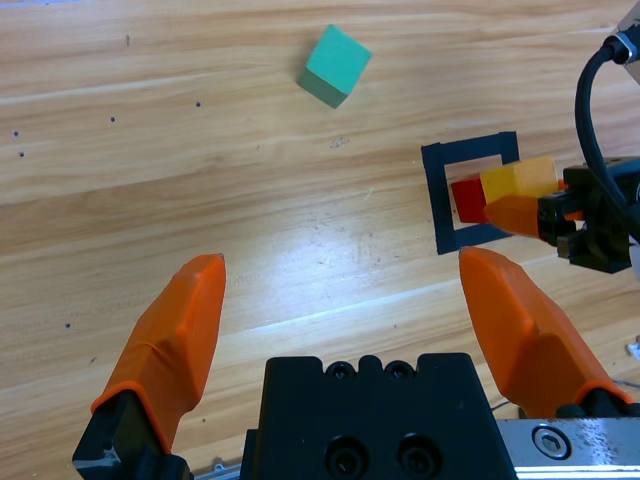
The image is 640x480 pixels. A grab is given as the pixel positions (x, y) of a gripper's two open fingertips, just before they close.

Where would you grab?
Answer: [[298, 52], [360, 94]]

